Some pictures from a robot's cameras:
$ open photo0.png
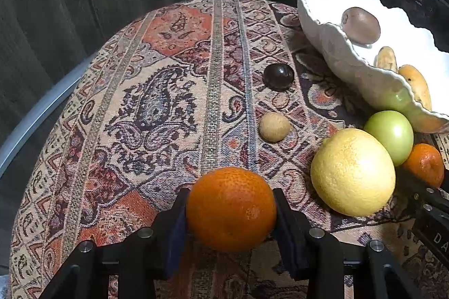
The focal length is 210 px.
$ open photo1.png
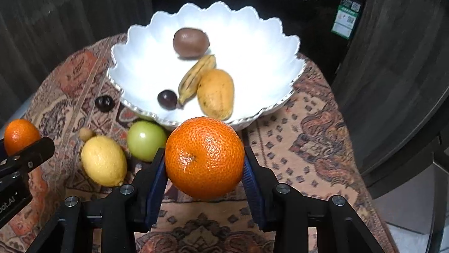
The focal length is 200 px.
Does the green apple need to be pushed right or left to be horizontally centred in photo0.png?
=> left
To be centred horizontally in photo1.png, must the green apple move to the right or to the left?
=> right
